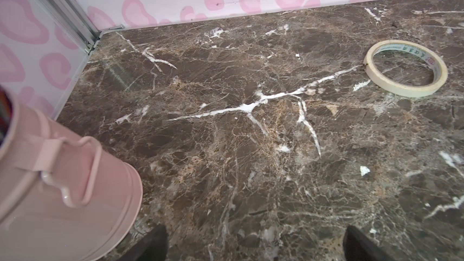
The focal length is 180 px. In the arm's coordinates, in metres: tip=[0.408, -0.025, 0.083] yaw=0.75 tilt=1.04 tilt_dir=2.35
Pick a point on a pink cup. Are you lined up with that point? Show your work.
Pink cup: at (65, 195)
Where the gripper would land, going straight down: (258, 243)
Gap right in the image: about -0.114 m
Gap up in the image: about 0.020 m
Image right, in the arm's axes = (cos(yaw), sin(yaw)) = (cos(0.75), sin(0.75)) = (0.732, 0.682)
Image up, in the arm's axes = (-sin(yaw), cos(yaw)) = (-0.682, 0.732)
Move = gap right * image right + gap up * image up = -0.114 * (0.732, 0.682) + 0.020 * (-0.682, 0.732) = (-0.097, -0.063) m
Goal = tip + move = (0.408, -0.025) + (-0.097, -0.063) = (0.311, -0.088) m
Distance to move = sqrt((-0.097)^2 + (-0.063)^2) = 0.116 m
Lined up (within 0.02 m)? 0.116 >= 0.02, so no
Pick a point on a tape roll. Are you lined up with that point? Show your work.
Tape roll: at (405, 67)
Where the gripper would land, going straight down: (258, 243)
Gap right in the image: about 0.202 m
Gap up in the image: about 0.192 m
Image right, in the arm's axes = (cos(yaw), sin(yaw)) = (cos(0.75), sin(0.75)) = (0.732, 0.682)
Image up, in the arm's axes = (-sin(yaw), cos(yaw)) = (-0.682, 0.732)
Move = gap right * image right + gap up * image up = 0.202 * (0.732, 0.682) + 0.192 * (-0.682, 0.732) = (0.017, 0.278) m
Goal = tip + move = (0.408, -0.025) + (0.017, 0.278) = (0.425, 0.253) m
Distance to move = sqrt(0.017^2 + 0.278^2) = 0.279 m
Lined up (within 0.02 m)? 0.279 >= 0.02, so no
